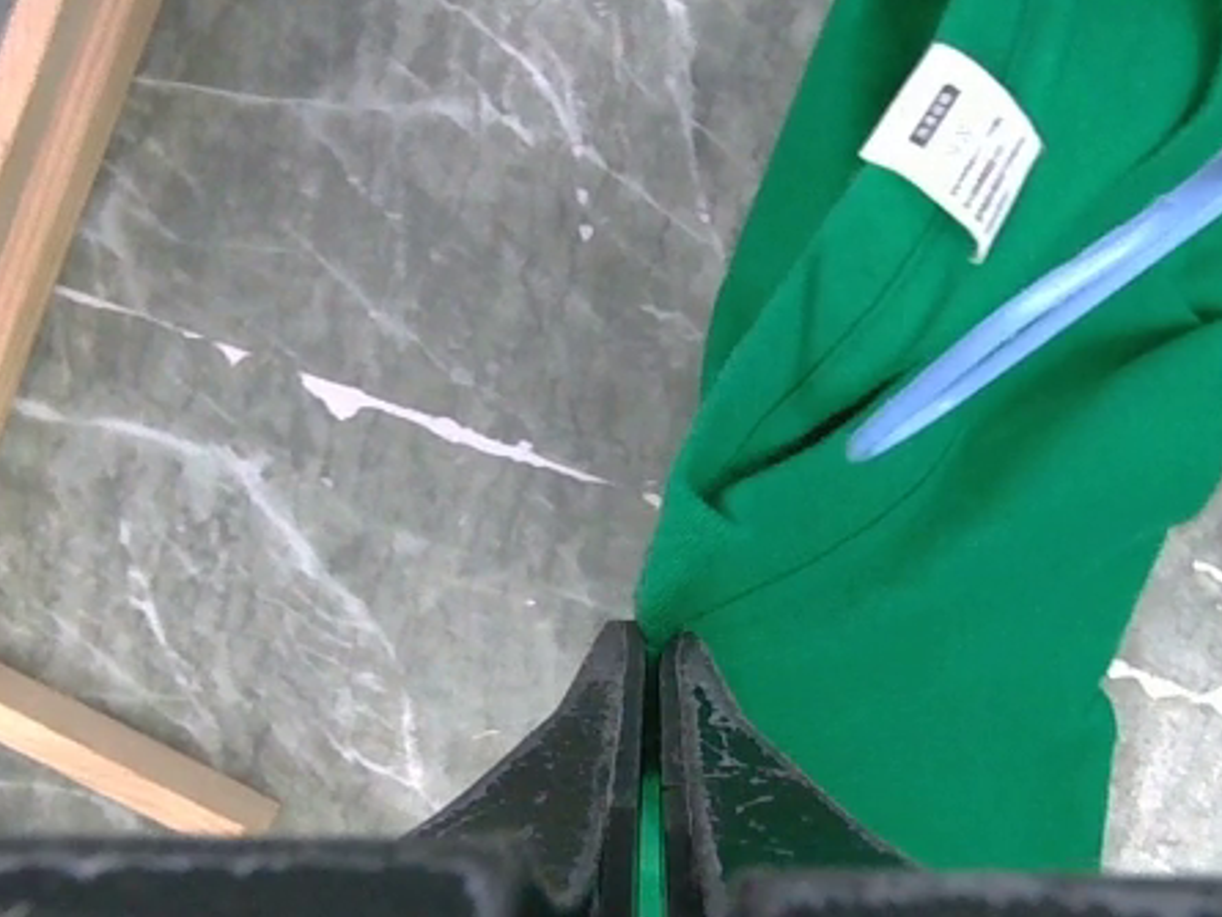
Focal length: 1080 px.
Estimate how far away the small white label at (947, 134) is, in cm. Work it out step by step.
Physical span ~ 3.0 cm
Opposite edges: (898, 90), (1014, 195)
Apparent span = sqrt((1014 - 898)**2 + (195 - 90)**2) = 156 px
Distance = focal length * physical span / apparent span = 1080 * 3.0 / 156 = 20.8 cm
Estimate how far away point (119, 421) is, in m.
0.341
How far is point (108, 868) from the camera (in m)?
0.034
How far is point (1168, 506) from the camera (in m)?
0.288
